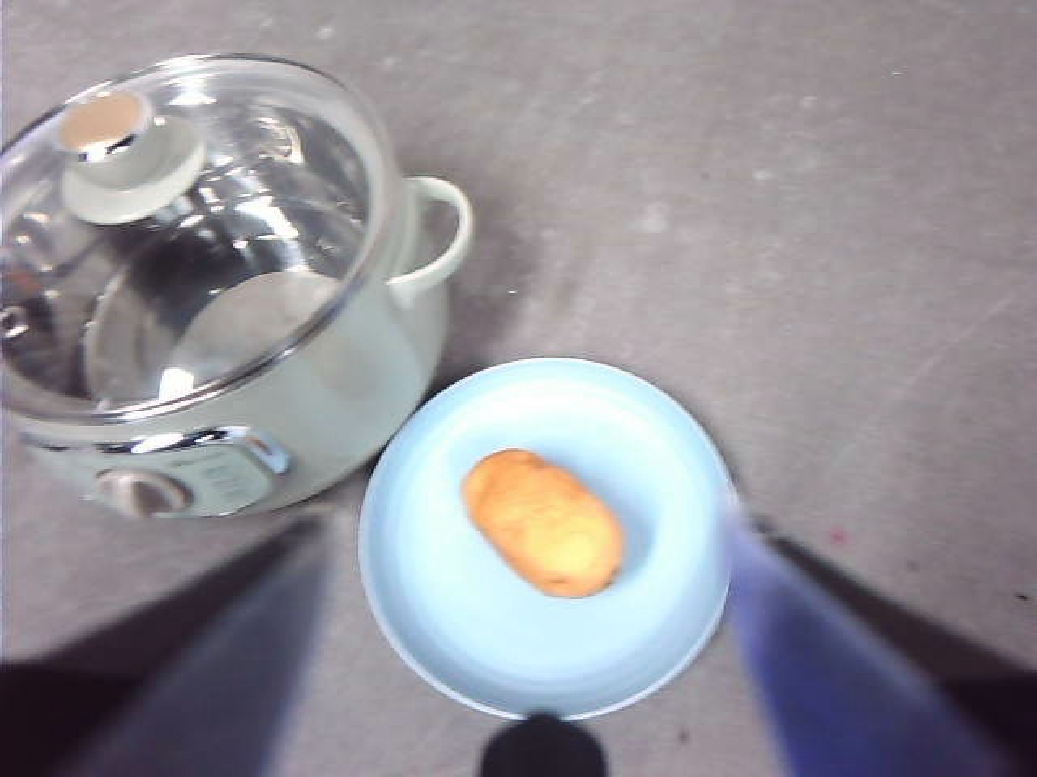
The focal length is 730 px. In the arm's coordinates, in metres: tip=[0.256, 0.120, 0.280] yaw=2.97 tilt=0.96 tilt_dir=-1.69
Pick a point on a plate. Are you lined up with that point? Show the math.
Plate: pixel (512, 651)
Where the gripper would land if it went straight down: (566, 743)
Gap right in the picture ~ -0.027 m
Gap up in the picture ~ 0.042 m
Picture right, in the arm's axes = (cos(yaw), sin(yaw)) = (cos(2.97), sin(2.97)) = (-0.985, 0.171)
Picture up, in the arm's axes = (-sin(yaw), cos(yaw)) = (-0.171, -0.985)
Move = gap right * picture right + gap up * picture up = -0.027 * (-0.985, 0.171) + 0.042 * (-0.171, -0.985) = (0.019, -0.046) m
Goal = tip + move = (0.256, 0.120) + (0.019, -0.046) = (0.275, 0.074) m
Distance to move = sqrt(0.019**2 + (-0.046)**2) = 0.050 m
Lined up (within 0.02 m)? 0.050 >= 0.02, so no
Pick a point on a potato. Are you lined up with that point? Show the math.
Potato: pixel (553, 530)
Where the gripper would land if it went straight down: (566, 743)
Gap right in the picture ~ -0.002 m
Gap up in the picture ~ 0.084 m
Picture right, in the arm's axes = (cos(yaw), sin(yaw)) = (cos(2.97), sin(2.97)) = (-0.985, 0.171)
Picture up, in the arm's axes = (-sin(yaw), cos(yaw)) = (-0.171, -0.985)
Move = gap right * picture right + gap up * picture up = -0.002 * (-0.985, 0.171) + 0.084 * (-0.171, -0.985) = (-0.012, -0.083) m
Goal = tip + move = (0.256, 0.120) + (-0.012, -0.083) = (0.244, 0.037) m
Distance to move = sqrt((-0.012)**2 + (-0.083)**2) = 0.084 m
Lined up (within 0.02 m)? 0.084 >= 0.02, so no
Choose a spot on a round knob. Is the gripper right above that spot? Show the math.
Round knob: pixel (138, 492)
Where the gripper would land if it went straight down: (566, 743)
Gap right in the picture ~ -0.197 m
Gap up in the picture ~ 0.096 m
Picture right, in the arm's axes = (cos(yaw), sin(yaw)) = (cos(2.97), sin(2.97)) = (-0.985, 0.171)
Picture up, in the arm's axes = (-sin(yaw), cos(yaw)) = (-0.171, -0.985)
Move = gap right * picture right + gap up * picture up = -0.197 * (-0.985, 0.171) + 0.096 * (-0.171, -0.985) = (0.178, -0.128) m
Goal = tip + move = (0.256, 0.120) + (0.178, -0.128) = (0.434, -0.008) m
Distance to move = sqrt(0.178**2 + (-0.128)**2) = 0.219 m
Lined up (within 0.02 m)? 0.219 >= 0.02, so no
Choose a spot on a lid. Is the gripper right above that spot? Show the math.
Lid: pixel (156, 271)
Where the gripper would land if it went straight down: (566, 743)
Gap right in the picture ~ -0.253 m
Gap up in the picture ~ 0.266 m
Picture right, in the arm's axes = (cos(yaw), sin(yaw)) = (cos(2.97), sin(2.97)) = (-0.985, 0.171)
Picture up, in the arm's axes = (-sin(yaw), cos(yaw)) = (-0.171, -0.985)
Move = gap right * picture right + gap up * picture up = -0.253 * (-0.985, 0.171) + 0.266 * (-0.171, -0.985) = (0.204, -0.305) m
Goal = tip + move = (0.256, 0.120) + (0.204, -0.305) = (0.460, -0.185) m
Distance to move = sqrt(0.204**2 + (-0.305)**2) = 0.367 m
Lined up (within 0.02 m)? 0.367 >= 0.02, so no
